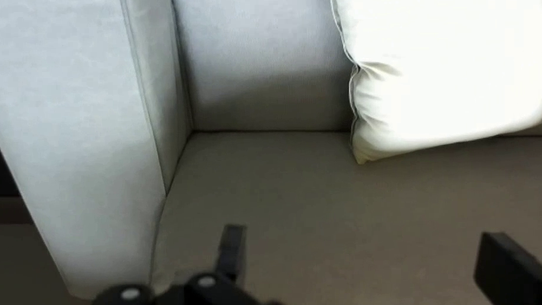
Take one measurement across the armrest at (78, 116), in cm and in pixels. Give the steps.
Physical size ~ 27.5 cm
Endpoints: (1, 151), (179, 73)
Size in pixels = sqrt((179 - 1)**2 + (151 - 73)**2) = 194 px
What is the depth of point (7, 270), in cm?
89.3
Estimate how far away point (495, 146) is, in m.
0.684
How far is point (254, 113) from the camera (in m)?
0.694
